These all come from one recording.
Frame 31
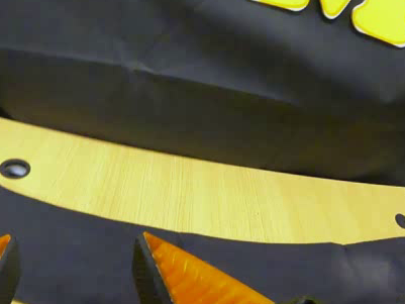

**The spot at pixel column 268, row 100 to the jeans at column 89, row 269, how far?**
It comes to 15.6 inches.

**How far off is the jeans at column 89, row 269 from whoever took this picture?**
The depth is 13.8 inches.

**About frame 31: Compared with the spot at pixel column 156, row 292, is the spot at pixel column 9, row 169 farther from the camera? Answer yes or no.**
yes

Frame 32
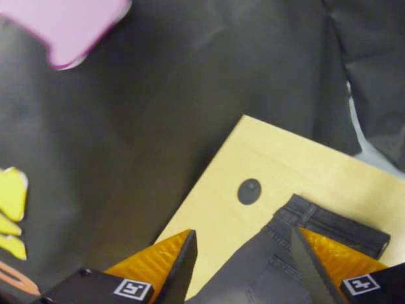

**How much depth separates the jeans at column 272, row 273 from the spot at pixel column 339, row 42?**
8.3 inches behind.

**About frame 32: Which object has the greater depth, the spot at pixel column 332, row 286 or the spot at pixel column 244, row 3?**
Looks like the spot at pixel column 244, row 3.

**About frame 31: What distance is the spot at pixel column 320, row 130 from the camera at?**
Roughly 23.6 inches from the viewpoint.

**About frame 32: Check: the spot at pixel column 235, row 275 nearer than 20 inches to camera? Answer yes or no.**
yes

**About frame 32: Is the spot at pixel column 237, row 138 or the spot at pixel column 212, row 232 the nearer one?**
The closer one is the spot at pixel column 212, row 232.

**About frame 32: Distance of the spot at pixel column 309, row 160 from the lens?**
The camera is 12.0 inches from the spot at pixel column 309, row 160.

